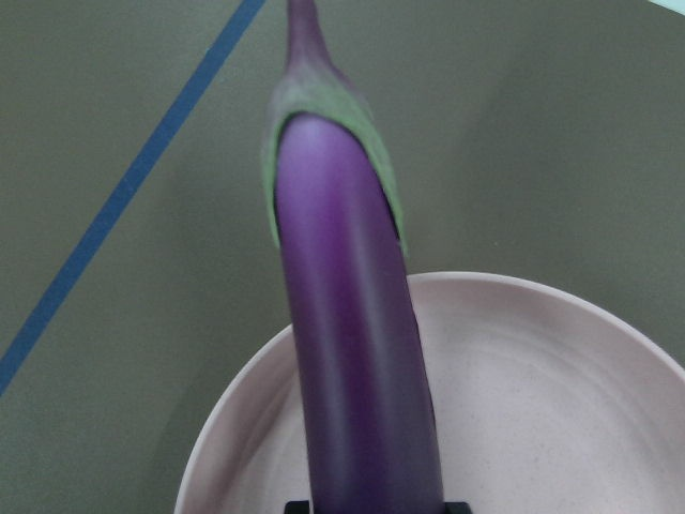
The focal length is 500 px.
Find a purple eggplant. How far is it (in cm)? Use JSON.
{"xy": [369, 422], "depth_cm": 12.9}
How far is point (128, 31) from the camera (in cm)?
24.5
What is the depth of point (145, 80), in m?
0.24
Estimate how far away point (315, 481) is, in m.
0.13
